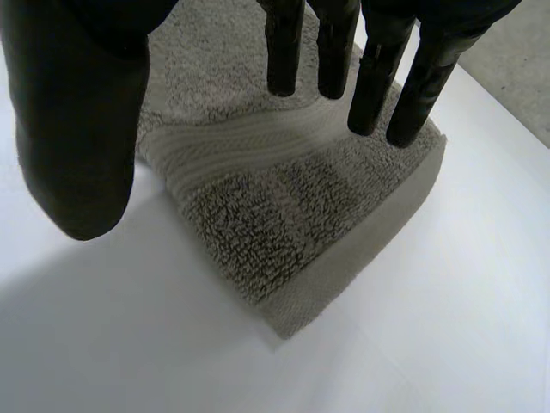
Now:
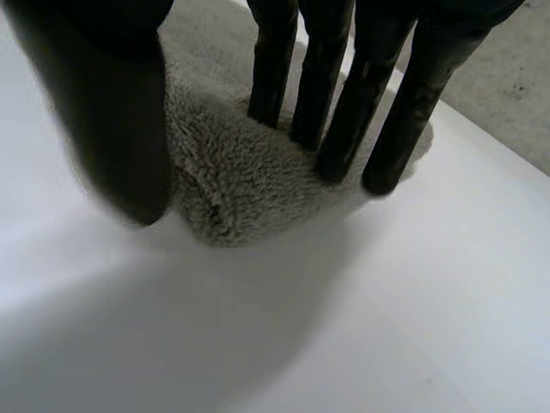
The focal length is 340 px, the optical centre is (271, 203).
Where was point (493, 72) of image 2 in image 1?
out of view
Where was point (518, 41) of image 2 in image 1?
out of view
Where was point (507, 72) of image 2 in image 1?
out of view
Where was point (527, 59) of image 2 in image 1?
out of view
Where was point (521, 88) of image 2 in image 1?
out of view
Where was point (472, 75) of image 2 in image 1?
out of view
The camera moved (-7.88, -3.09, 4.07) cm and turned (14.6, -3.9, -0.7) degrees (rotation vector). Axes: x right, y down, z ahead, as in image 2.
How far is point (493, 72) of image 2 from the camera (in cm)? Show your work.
Same point in image 1: out of view, so can't triangulate
Estimated depth ≈ 54.0 cm
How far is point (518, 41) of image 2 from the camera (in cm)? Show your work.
Same point in image 1: out of view, so can't triangulate
Estimated depth ≈ 51.1 cm
